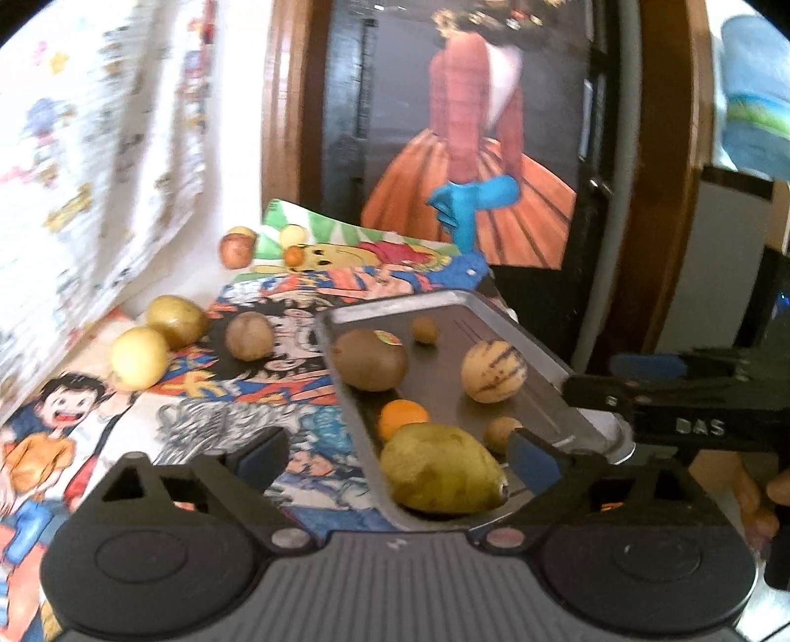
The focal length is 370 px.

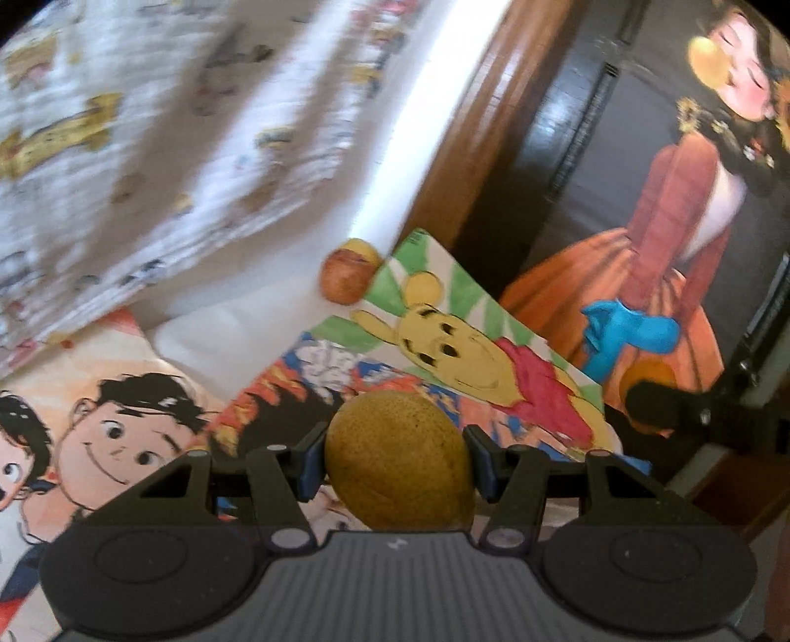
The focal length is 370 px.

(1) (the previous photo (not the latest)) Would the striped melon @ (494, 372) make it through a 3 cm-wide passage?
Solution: Nope.
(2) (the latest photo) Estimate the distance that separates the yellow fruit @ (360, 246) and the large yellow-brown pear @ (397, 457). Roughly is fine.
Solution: Roughly 39 cm in a straight line.
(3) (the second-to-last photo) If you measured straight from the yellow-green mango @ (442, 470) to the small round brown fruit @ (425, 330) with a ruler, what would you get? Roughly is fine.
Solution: About 20 cm.
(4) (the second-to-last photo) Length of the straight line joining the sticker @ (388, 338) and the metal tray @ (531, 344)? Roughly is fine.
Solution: Looks like 16 cm.
